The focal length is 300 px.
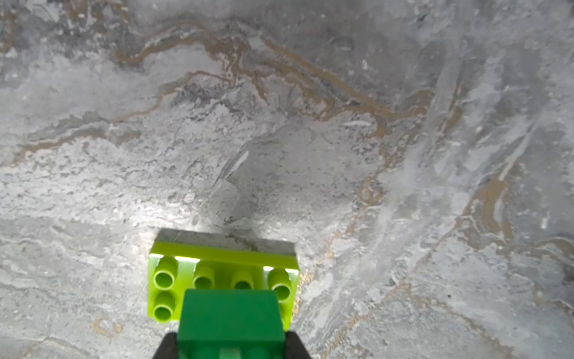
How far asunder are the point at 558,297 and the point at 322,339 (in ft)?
0.357

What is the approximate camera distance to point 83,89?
0.333 feet

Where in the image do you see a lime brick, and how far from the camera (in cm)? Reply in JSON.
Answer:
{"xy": [216, 262], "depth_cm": 12.1}

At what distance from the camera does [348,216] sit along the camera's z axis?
0.135 meters

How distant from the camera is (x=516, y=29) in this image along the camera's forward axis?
121 millimetres

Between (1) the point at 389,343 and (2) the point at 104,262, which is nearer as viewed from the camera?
(2) the point at 104,262

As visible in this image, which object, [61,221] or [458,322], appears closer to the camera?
[61,221]

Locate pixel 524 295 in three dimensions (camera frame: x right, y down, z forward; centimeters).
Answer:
(10.6, 4.9, 16.1)

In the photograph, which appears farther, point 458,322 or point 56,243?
point 458,322

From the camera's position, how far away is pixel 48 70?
3.83 inches

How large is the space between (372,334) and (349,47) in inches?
4.89

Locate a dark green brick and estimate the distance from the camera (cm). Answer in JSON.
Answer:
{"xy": [231, 316], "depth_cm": 8.9}

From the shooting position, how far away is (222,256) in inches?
4.90

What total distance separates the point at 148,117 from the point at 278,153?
53 millimetres

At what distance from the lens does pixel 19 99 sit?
3.88 inches

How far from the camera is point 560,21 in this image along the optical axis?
12.3 centimetres

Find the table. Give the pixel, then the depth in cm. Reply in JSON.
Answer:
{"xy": [2, 148], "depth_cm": 10.3}

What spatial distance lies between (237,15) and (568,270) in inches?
6.93

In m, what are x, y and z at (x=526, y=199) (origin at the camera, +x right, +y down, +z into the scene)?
(0.096, 0.008, 0.144)

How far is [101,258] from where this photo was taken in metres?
0.124
